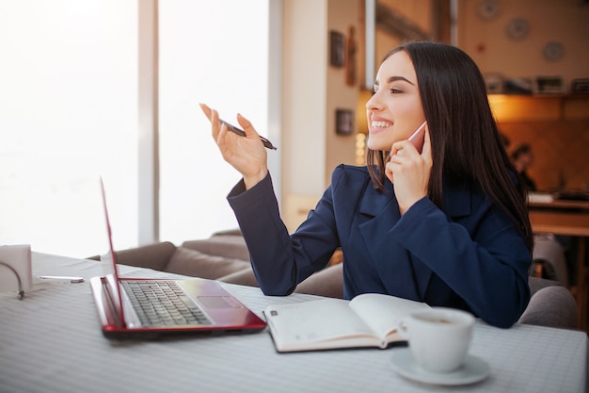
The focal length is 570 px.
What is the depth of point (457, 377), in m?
0.765
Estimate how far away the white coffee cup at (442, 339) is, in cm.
74.1
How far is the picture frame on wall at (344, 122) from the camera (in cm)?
524.6
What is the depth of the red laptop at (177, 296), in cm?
103.8
